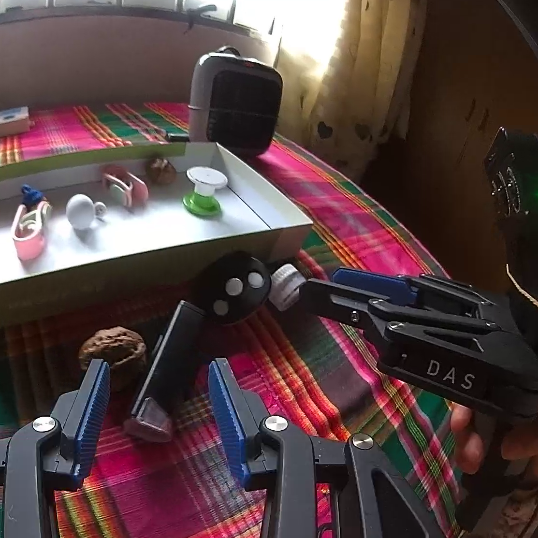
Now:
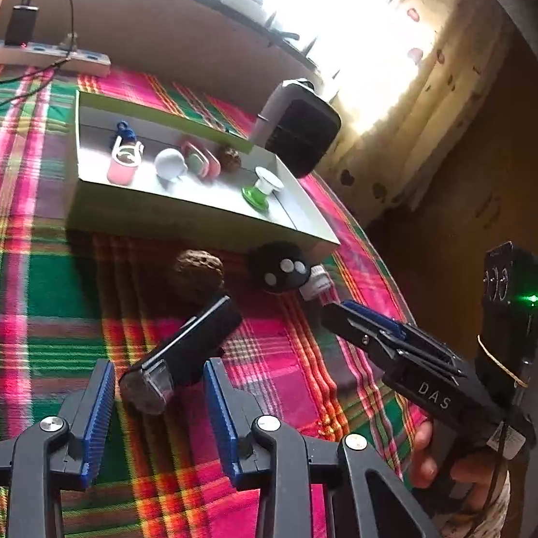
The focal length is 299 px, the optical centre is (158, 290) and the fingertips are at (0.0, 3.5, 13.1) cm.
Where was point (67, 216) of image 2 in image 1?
out of view
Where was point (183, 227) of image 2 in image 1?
[102, 287]
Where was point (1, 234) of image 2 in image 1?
out of view
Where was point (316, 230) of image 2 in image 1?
[282, 214]
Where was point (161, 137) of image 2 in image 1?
[81, 177]
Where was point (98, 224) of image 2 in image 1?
[5, 318]
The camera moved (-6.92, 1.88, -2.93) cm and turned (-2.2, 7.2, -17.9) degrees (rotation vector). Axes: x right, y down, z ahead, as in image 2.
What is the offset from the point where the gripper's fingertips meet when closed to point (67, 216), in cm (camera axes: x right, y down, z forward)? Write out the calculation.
Match in image 1: out of view, so can't triangulate
Depth ≈ 15.5 cm
Right of the camera ≈ -5.0 cm
Down from the camera ≈ -4.1 cm
From the fingertips = (right, down, depth) − fingertips = (-5.0, -4.1, 15.5) − (0.0, 3.5, 13.1) = (-5.0, -7.6, 2.4) cm
Is that point where the fingertips would close? no
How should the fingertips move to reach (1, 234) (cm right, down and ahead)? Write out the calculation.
Match in image 1: out of view, so can't triangulate
Depth ≈ 14.4 cm
Right of the camera ≈ -8.6 cm
Down from the camera ≈ -3.1 cm
From the fingertips = (right, down, depth) − fingertips = (-8.6, -3.1, 14.4) − (0.0, 3.5, 13.1) = (-8.6, -6.6, 1.3) cm
Is that point where the fingertips would close? no
